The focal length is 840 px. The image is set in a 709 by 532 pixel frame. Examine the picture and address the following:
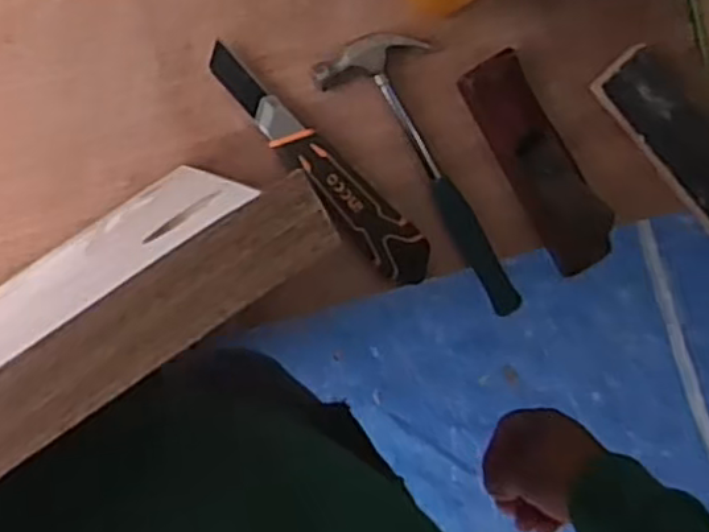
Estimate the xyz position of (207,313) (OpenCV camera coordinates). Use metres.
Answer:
(-0.039, 0.012, 0.226)

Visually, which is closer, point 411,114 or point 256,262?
point 256,262

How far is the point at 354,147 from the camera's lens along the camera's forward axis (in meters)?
0.711

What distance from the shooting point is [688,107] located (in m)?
0.742

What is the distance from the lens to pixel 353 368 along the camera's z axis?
1344 millimetres

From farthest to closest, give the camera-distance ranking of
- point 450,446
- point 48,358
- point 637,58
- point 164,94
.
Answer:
1. point 450,446
2. point 637,58
3. point 164,94
4. point 48,358

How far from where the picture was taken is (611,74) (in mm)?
734

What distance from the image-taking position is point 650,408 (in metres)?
1.447

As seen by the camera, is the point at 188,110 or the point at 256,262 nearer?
the point at 256,262

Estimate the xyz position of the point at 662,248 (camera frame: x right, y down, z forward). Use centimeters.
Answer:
(48.5, -3.5, 142.8)

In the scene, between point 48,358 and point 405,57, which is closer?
point 48,358

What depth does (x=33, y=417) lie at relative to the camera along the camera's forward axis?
0.218 metres

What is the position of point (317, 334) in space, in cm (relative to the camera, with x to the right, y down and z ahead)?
(-6.1, 10.1, 132.8)

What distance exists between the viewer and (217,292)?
0.225 meters

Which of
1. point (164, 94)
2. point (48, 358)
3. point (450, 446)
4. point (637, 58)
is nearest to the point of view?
point (48, 358)

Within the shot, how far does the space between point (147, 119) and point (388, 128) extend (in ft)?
0.655

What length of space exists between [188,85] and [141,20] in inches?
2.54

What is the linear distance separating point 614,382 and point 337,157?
88.8 cm

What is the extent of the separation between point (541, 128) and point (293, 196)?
518 mm

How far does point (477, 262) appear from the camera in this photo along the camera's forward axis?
721mm

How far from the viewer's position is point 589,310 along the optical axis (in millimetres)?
1421

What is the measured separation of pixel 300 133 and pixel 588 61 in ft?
0.856

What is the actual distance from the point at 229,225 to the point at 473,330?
116.6 cm
